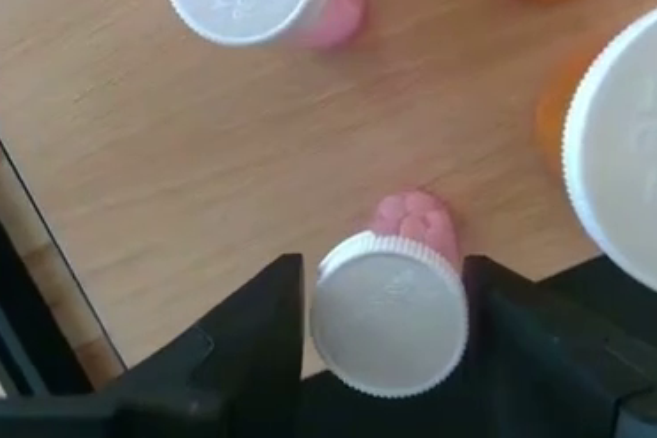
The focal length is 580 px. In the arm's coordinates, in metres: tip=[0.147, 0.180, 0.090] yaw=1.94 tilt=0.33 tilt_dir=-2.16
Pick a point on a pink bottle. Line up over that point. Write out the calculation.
Pink bottle: pixel (385, 320)
Going straight down, the gripper lands at: (385, 279)
Error right in the image ~ 0.002 m
Error up in the image ~ -0.004 m
Image right, in the arm's axes = (cos(yaw), sin(yaw)) = (cos(1.94), sin(1.94)) = (-0.361, 0.933)
Image up, in the arm's axes = (-sin(yaw), cos(yaw)) = (-0.933, -0.361)
Move = error right * image right + error up * image up = 0.002 * (-0.361, 0.933) + (-0.004) * (-0.933, -0.361) = (0.003, 0.003) m
New position = tip + move = (0.147, 0.180) + (0.003, 0.003) = (0.150, 0.183) m
Length of the move = sqrt(0.003**2 + 0.003**2) = 0.004 m
Lined up before the move (within 0.02 m)? 0.004 < 0.02, so yes
